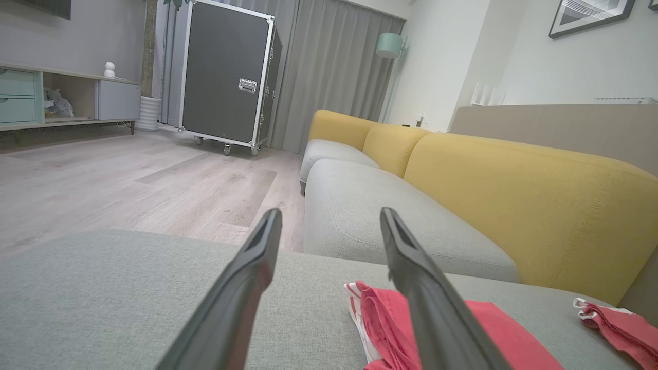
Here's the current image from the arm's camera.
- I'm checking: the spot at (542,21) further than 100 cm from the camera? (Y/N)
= Y
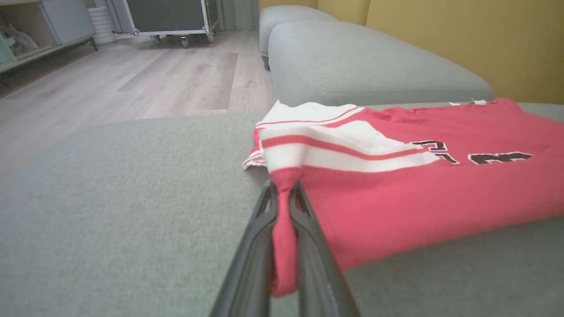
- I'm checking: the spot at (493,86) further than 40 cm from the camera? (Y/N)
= Y
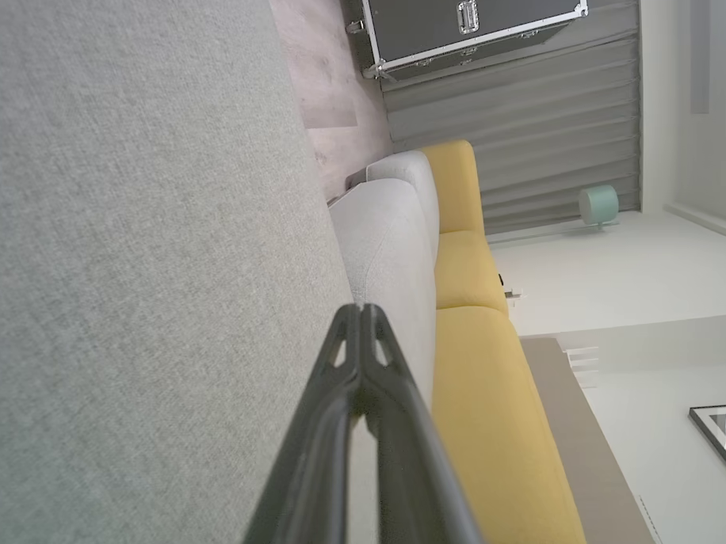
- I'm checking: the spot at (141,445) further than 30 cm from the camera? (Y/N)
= N
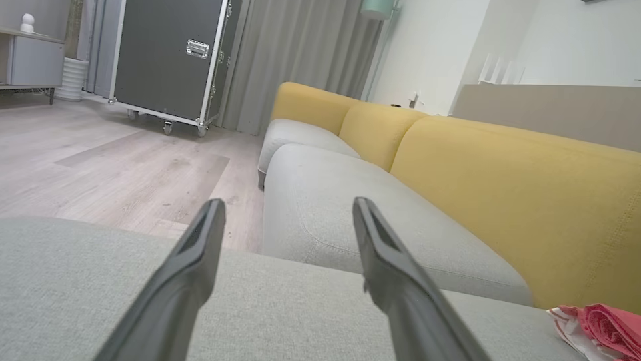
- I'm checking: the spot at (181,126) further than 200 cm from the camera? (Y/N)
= Y
